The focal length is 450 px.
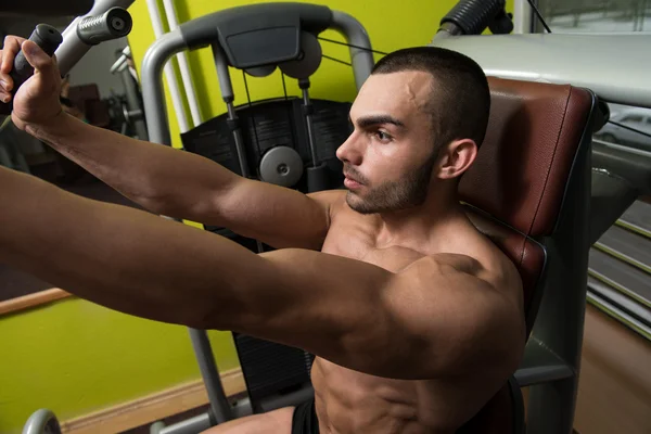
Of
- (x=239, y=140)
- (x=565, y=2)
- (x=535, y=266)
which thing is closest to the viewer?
(x=535, y=266)

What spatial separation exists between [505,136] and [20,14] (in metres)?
0.75

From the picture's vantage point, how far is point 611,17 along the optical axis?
4.50ft

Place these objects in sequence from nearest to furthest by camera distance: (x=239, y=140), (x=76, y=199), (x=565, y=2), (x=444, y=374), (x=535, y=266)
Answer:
(x=76, y=199)
(x=444, y=374)
(x=535, y=266)
(x=239, y=140)
(x=565, y=2)

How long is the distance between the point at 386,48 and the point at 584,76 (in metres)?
0.91

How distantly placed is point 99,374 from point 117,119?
0.92 m

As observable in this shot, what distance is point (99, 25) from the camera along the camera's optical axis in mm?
703

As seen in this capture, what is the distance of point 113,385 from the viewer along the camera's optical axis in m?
1.67

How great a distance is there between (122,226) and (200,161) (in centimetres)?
51

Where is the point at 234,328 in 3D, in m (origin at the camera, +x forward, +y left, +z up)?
(0.42, 0.08, -0.10)

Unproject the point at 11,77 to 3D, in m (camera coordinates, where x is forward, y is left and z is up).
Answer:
(0.66, 0.46, 0.20)

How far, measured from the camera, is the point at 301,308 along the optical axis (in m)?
0.43

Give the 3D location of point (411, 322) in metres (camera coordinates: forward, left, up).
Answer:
(0.49, -0.09, -0.12)

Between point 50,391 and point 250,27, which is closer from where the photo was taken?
point 250,27

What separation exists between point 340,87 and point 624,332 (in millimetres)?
1221

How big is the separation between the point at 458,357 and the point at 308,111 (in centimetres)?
84

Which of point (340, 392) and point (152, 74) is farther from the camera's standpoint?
point (152, 74)

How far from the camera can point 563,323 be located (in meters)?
0.93

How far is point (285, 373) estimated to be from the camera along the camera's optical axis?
130 cm

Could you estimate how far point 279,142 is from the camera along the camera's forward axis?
4.09 ft

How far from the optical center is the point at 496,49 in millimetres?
1015

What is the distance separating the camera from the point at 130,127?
1.43 m

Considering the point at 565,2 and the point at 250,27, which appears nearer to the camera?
the point at 250,27
